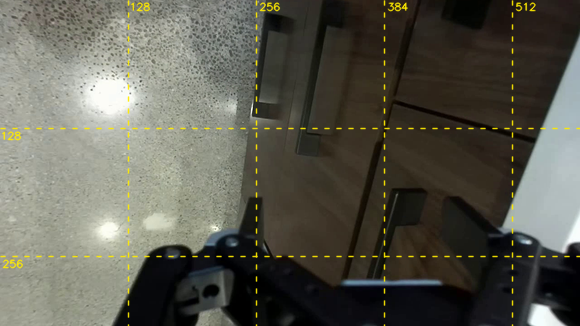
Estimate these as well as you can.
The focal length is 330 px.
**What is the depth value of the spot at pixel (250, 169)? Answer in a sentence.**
The spot at pixel (250, 169) sits 89.7 centimetres from the camera.

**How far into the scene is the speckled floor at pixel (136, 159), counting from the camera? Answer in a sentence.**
The camera is separated from the speckled floor at pixel (136, 159) by 90.7 centimetres.

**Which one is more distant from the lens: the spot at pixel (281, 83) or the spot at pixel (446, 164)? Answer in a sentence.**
Of the two, the spot at pixel (281, 83) and the spot at pixel (446, 164), the farther is the spot at pixel (281, 83).

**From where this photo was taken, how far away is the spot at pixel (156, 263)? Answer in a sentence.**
The spot at pixel (156, 263) sits 10.2 centimetres from the camera.

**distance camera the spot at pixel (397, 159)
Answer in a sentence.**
The spot at pixel (397, 159) is at a depth of 33.9 centimetres.

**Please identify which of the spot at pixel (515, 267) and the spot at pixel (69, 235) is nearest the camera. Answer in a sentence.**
Of the spot at pixel (69, 235) and the spot at pixel (515, 267), the one nearer the lens is the spot at pixel (515, 267).

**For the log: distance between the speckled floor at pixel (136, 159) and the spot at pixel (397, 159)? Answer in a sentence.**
A straight line from the speckled floor at pixel (136, 159) to the spot at pixel (397, 159) would be 77.8 centimetres long.

